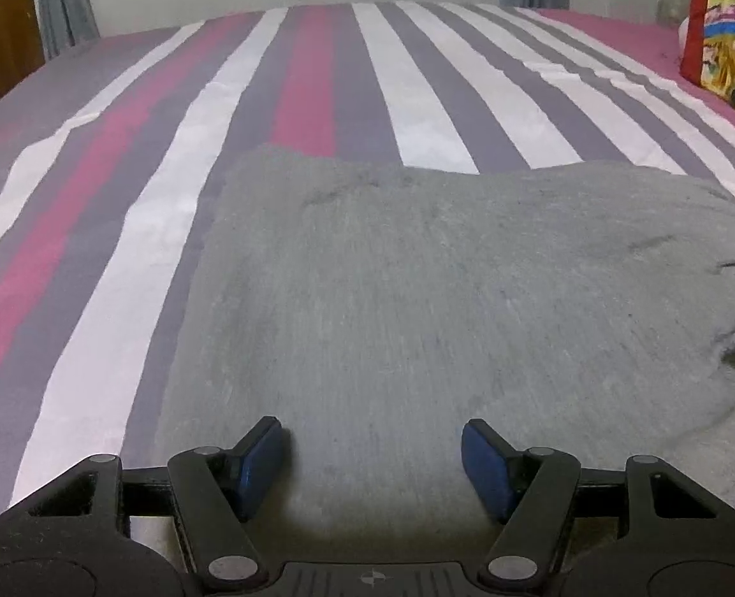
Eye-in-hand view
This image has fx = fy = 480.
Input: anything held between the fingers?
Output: No, there's nothing gripped between the fingers.
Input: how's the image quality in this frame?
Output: It's a bit soft and grainy, but the main things are still easy to make out.
Input: If you measured from the camera, would the striped bed at 54,257 or the spot at pixel 396,69 be closer?
Output: striped bed at 54,257
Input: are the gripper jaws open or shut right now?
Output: The jaws are open, with a wide gap between them.
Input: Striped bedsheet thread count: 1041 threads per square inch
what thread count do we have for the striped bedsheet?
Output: 1041 threads per square inch
